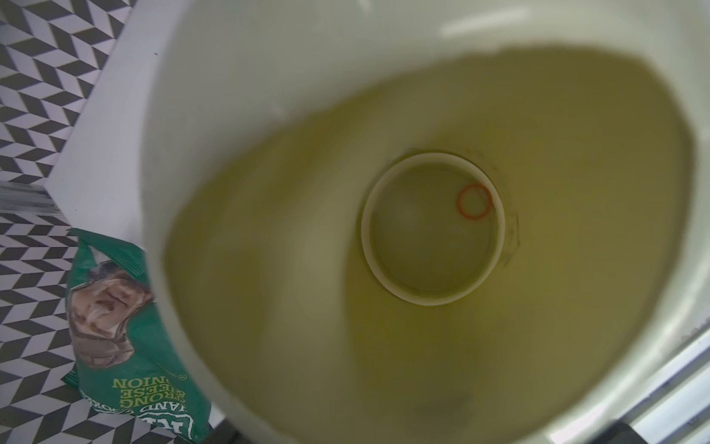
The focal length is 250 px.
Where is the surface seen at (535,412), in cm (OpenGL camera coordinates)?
(4.3, -4.4, -6.6)

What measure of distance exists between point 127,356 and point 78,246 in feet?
0.379

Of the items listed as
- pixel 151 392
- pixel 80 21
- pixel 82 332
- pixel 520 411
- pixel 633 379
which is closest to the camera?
pixel 633 379

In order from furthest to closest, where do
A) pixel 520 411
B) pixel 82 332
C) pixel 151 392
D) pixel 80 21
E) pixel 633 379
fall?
pixel 80 21, pixel 151 392, pixel 82 332, pixel 520 411, pixel 633 379

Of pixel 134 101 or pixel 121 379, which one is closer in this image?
pixel 121 379

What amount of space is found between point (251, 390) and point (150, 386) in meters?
0.312

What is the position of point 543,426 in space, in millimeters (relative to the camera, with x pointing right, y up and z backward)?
(44, -46, -64)

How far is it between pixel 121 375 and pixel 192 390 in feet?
0.228

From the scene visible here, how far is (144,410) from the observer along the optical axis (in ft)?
0.901

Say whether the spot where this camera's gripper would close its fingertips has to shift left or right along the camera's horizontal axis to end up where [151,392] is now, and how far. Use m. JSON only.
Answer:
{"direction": "left", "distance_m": 0.247}

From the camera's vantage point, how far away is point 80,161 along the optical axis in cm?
37.8

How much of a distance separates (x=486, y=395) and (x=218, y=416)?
35.2 cm

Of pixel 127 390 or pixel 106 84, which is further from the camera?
pixel 106 84

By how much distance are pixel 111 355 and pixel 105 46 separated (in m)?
0.400

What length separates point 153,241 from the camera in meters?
0.077

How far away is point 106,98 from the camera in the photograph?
0.362 m

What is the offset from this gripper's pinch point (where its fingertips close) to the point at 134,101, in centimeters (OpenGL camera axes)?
(-33.2, 22.4, -25.3)

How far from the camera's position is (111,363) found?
0.260 meters

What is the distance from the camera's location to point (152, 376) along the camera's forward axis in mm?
275

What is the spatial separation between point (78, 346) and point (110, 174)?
0.235 metres

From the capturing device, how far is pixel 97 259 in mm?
249

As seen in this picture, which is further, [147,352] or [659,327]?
[147,352]

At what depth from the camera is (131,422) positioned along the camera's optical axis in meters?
0.267

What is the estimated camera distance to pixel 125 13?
0.350 meters

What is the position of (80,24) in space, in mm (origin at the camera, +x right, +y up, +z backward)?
(-393, 265, -338)

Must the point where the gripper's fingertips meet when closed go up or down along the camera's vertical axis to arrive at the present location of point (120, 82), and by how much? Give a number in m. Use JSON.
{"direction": "up", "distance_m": 0.253}

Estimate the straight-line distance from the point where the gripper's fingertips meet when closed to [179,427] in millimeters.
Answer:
337
